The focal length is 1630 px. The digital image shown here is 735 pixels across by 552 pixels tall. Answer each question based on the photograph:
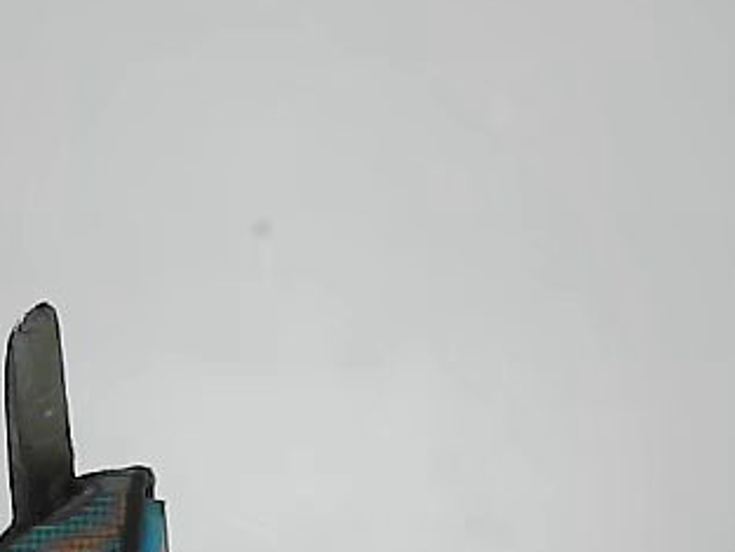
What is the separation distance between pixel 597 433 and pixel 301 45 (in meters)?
0.100

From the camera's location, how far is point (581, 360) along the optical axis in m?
0.305

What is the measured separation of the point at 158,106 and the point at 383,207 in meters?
0.050

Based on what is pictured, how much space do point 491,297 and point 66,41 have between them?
0.336 ft

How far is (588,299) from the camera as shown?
31.0 centimetres

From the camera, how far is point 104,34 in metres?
0.330

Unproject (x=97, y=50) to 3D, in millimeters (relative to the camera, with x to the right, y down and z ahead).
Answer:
(-55, -46, 329)

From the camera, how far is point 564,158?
32.2 cm

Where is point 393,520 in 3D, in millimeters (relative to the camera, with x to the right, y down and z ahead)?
(5, 44, 292)

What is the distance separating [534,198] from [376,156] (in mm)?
32

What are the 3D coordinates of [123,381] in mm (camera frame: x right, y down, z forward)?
(-46, 20, 301)

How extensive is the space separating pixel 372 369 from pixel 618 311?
0.049 metres

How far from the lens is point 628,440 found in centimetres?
29.8

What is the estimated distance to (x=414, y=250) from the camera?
31.3 centimetres

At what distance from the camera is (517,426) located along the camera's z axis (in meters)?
0.299

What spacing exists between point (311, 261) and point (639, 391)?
0.068 metres

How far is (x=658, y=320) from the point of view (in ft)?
1.011

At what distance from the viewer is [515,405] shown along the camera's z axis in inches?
11.85
